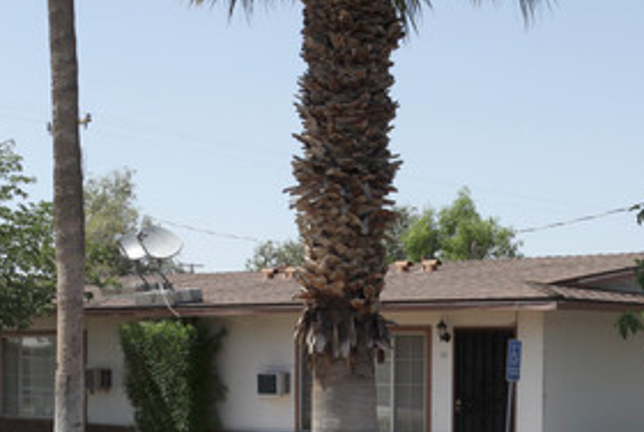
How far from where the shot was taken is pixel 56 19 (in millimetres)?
13125

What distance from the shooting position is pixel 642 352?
1974 centimetres

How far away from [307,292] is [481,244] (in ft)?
98.0

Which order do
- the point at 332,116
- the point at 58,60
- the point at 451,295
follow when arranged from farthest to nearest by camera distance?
the point at 451,295 > the point at 332,116 > the point at 58,60

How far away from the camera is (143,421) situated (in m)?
21.6

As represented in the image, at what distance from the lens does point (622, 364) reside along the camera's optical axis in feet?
63.5

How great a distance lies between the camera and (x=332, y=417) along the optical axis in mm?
15287

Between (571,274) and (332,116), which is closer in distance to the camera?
(332,116)

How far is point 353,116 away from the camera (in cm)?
1533

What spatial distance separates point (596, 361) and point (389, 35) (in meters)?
6.13

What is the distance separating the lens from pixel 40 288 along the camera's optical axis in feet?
71.2

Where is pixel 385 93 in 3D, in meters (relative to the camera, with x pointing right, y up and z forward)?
(0.72, 1.40, 15.56)

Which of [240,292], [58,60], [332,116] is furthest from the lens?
[240,292]

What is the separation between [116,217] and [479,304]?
4577 cm

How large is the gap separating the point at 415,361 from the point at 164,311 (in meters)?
4.70

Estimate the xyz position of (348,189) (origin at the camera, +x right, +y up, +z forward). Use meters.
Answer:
(0.30, 0.30, 15.35)

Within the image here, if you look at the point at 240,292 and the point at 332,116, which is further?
the point at 240,292

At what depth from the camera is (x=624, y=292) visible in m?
19.3

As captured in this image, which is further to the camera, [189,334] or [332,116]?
[189,334]

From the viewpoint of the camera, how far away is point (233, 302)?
21.0 metres

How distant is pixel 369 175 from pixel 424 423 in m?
5.11

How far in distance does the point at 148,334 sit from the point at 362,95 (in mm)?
7641

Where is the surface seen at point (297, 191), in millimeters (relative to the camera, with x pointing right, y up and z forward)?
(-287, 278, 15695)
